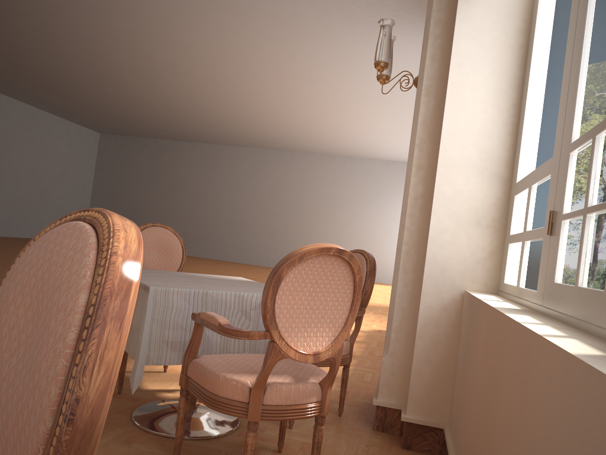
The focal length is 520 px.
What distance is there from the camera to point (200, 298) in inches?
84.4

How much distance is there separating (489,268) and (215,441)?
1.49m

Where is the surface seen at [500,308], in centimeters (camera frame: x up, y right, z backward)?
(-23, 60, -160)

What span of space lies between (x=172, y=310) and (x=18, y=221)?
52.6 feet

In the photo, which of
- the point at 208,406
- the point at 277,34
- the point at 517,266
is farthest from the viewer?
the point at 277,34

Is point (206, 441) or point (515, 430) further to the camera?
point (206, 441)

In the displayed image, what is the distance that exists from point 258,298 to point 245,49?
7290mm

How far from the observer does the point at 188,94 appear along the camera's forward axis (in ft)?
39.7

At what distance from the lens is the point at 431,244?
8.36 ft

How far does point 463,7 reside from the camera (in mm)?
2571

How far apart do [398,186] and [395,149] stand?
2019 mm

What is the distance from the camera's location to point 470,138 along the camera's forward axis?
2535 millimetres

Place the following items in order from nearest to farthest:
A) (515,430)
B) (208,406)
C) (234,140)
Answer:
(515,430)
(208,406)
(234,140)

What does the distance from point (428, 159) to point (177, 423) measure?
1757 millimetres

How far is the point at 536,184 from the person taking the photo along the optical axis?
1986 millimetres

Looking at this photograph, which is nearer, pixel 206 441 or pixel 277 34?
pixel 206 441

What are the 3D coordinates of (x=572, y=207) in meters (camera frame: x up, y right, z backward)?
(0.08, 0.76, -1.49)

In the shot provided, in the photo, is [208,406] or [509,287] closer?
[208,406]

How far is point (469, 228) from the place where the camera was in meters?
2.52

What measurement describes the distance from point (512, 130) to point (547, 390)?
183 cm

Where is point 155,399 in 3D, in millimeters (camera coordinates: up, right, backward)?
(-878, -783, -2793)

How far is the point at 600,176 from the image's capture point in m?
1.28

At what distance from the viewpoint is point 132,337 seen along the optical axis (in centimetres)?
217
